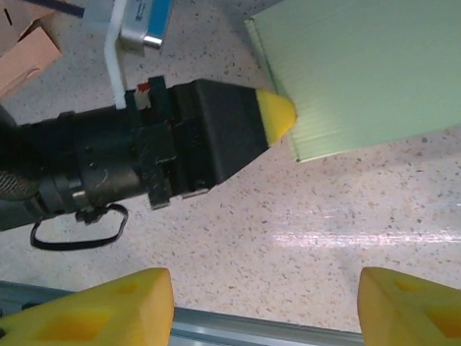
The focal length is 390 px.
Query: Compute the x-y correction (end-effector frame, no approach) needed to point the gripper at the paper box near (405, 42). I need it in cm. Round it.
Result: Right by 8 centimeters / up by 3 centimeters
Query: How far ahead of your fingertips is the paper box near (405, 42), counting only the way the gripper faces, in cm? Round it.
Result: 14 centimeters
